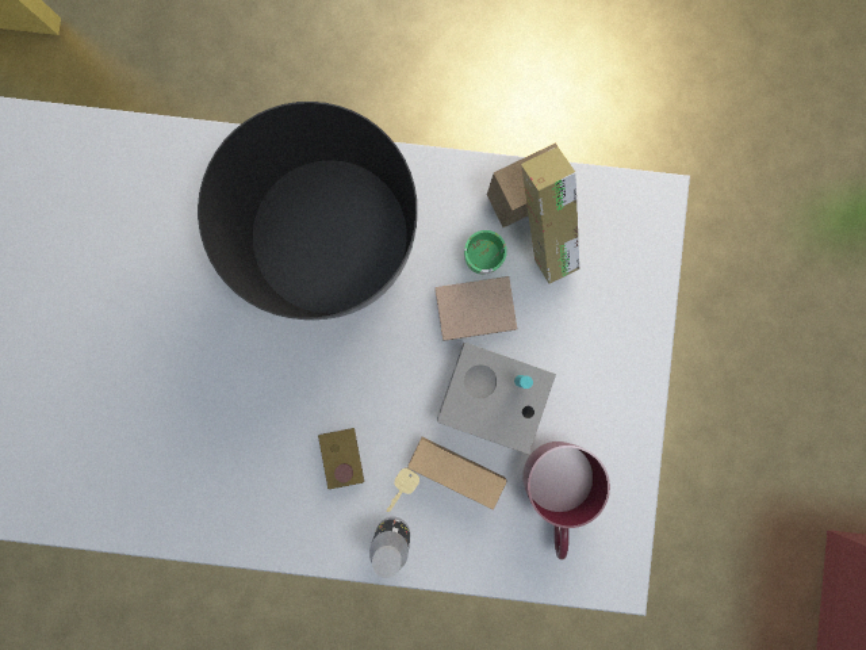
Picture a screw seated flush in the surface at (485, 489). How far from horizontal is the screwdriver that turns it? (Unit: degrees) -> 90°
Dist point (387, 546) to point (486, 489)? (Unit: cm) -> 14.8 centimeters
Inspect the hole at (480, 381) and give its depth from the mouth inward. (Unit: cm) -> 0.9 centimeters
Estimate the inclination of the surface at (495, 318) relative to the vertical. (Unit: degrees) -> 90°
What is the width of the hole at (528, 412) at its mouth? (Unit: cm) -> 1.5 centimeters
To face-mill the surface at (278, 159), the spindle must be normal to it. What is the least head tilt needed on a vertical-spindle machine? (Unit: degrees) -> 83°
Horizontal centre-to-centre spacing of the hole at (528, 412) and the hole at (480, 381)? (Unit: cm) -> 6.5 centimeters
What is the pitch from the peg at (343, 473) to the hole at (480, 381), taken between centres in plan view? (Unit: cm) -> 19.3 centimeters
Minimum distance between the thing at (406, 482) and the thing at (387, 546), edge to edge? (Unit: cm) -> 0.6 centimeters
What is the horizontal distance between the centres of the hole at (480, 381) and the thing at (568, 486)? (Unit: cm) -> 15.1 centimeters
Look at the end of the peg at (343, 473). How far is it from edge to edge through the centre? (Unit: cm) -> 2.2 centimeters
